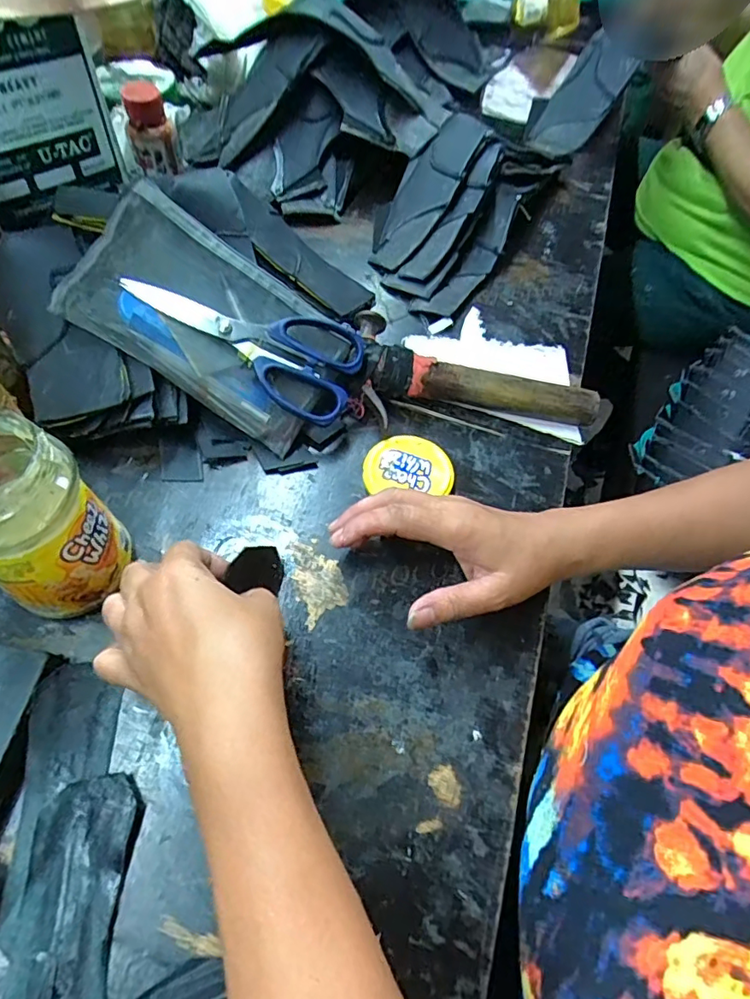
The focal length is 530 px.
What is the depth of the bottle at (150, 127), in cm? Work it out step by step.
Endpoints: (134, 80), (164, 174)
Physical size: about 10.7 cm
Size in the image = sqrt((164 - 134)^2 + (174 - 80)^2) = 99 px
Depth = focal length * physical size / size in the image = 530 * 10.7 / 99 = 57.3 cm
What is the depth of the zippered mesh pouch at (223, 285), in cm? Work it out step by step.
Endpoints: (65, 275), (300, 431)
Physical size: about 22.6 cm
Size in the image = sqrt((300 - 65)^2 + (431 - 275)^2) = 282 px
Depth = focal length * physical size / size in the image = 530 * 22.6 / 282 = 42.5 cm
